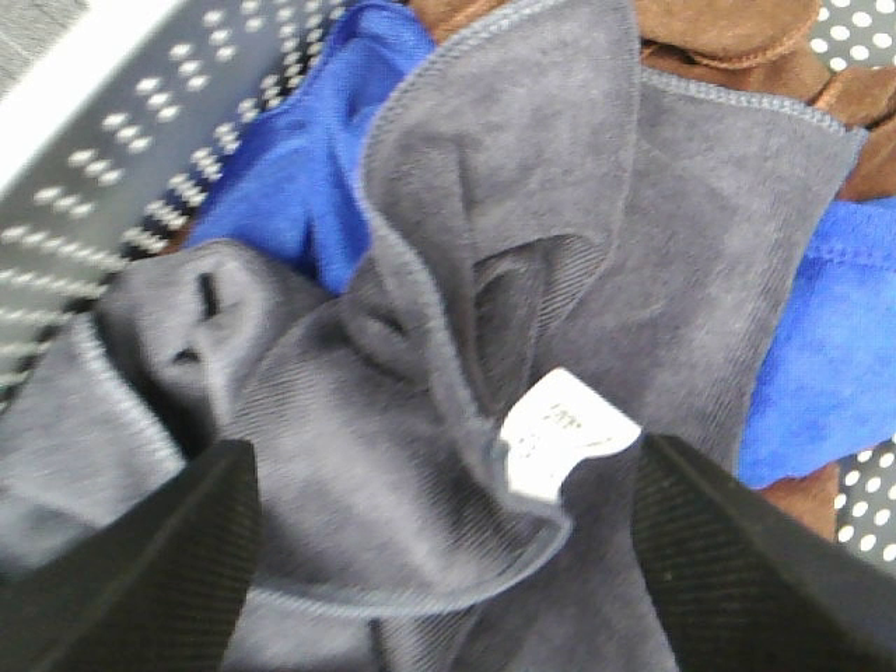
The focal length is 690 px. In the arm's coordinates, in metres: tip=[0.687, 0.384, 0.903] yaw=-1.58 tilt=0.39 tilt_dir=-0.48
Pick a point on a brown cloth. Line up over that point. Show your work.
Brown cloth: pixel (730, 27)
Spot straight below the gripper: (400, 426)
Gap right in the image: about 0.114 m
Gap up in the image: about 0.123 m
Image right, in the arm's axes = (cos(yaw), sin(yaw)) = (cos(-1.58), sin(-1.58)) = (-0.009, -1.000)
Image up, in the arm's axes = (-sin(yaw), cos(yaw)) = (1.000, -0.009)
Move = gap right * image right + gap up * image up = 0.114 * (-0.009, -1.000) + 0.123 * (1.000, -0.009) = (0.122, -0.115) m
New position = tip + move = (0.687, 0.384) + (0.122, -0.115) = (0.809, 0.269) m
Length of the move = sqrt(0.122^2 + (-0.115)^2) = 0.168 m
Already lined up (within 0.02 m)? 0.168 >= 0.02, so no
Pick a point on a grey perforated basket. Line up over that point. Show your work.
Grey perforated basket: pixel (83, 154)
Spot straight below the gripper: (400, 426)
Gap right in the image: about -0.070 m
Gap up in the image: about 0.060 m
Image right, in the arm's axes = (cos(yaw), sin(yaw)) = (cos(-1.58), sin(-1.58)) = (-0.009, -1.000)
Image up, in the arm's axes = (-sin(yaw), cos(yaw)) = (1.000, -0.009)
Move = gap right * image right + gap up * image up = -0.070 * (-0.009, -1.000) + 0.060 * (1.000, -0.009) = (0.061, 0.069) m
New position = tip + move = (0.687, 0.384) + (0.061, 0.069) = (0.748, 0.453) m
Length of the move = sqrt(0.061^2 + 0.069^2) = 0.092 m
Already lined up (within 0.02 m)? 0.092 >= 0.02, so no
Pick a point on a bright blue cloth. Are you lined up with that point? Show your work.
Bright blue cloth: pixel (294, 168)
Spot straight below the gripper: (400, 426)
Gap right in the image: about -0.028 m
Gap up in the image: about 0.072 m
Image right, in the arm's axes = (cos(yaw), sin(yaw)) = (cos(-1.58), sin(-1.58)) = (-0.009, -1.000)
Image up, in the arm's axes = (-sin(yaw), cos(yaw)) = (1.000, -0.009)
Move = gap right * image right + gap up * image up = -0.028 * (-0.009, -1.000) + 0.072 * (1.000, -0.009) = (0.072, 0.027) m
New position = tip + move = (0.687, 0.384) + (0.072, 0.027) = (0.759, 0.411) m
Length of the move = sqrt(0.072^2 + 0.027^2) = 0.077 m
Lined up (within 0.02 m)? 0.077 >= 0.02, so no
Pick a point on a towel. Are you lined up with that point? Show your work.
Towel: pixel (630, 254)
Spot straight below the gripper: (400, 426)
Gap right in the image: about 0.078 m
Gap up in the image: about 0.047 m
Image right, in the arm's axes = (cos(yaw), sin(yaw)) = (cos(-1.58), sin(-1.58)) = (-0.009, -1.000)
Image up, in the arm's axes = (-sin(yaw), cos(yaw)) = (1.000, -0.009)
Move = gap right * image right + gap up * image up = 0.078 * (-0.009, -1.000) + 0.047 * (1.000, -0.009) = (0.046, -0.078) m
New position = tip + move = (0.687, 0.384) + (0.046, -0.078) = (0.733, 0.306) m
Length of the move = sqrt(0.046^2 + (-0.078)^2) = 0.091 m
Lined up (within 0.02 m)? 0.091 >= 0.02, so no
